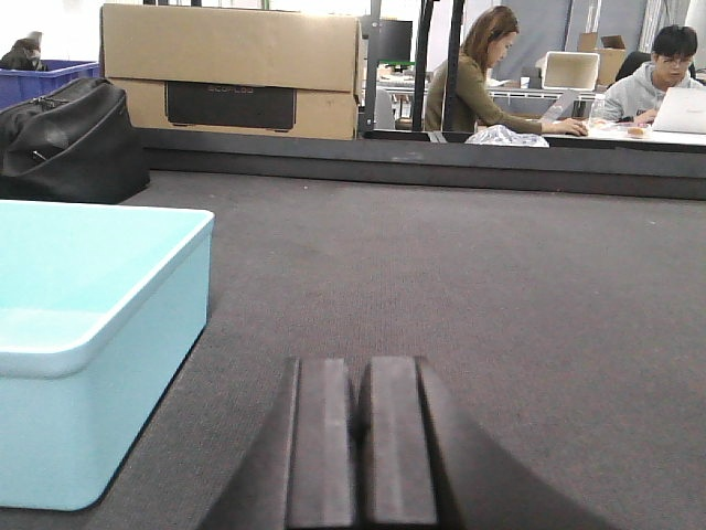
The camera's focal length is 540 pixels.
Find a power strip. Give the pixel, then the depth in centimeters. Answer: No power strip in view.
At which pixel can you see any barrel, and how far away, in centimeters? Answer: Barrel not found.
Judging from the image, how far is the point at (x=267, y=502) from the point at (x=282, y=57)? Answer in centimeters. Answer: 102.2cm.
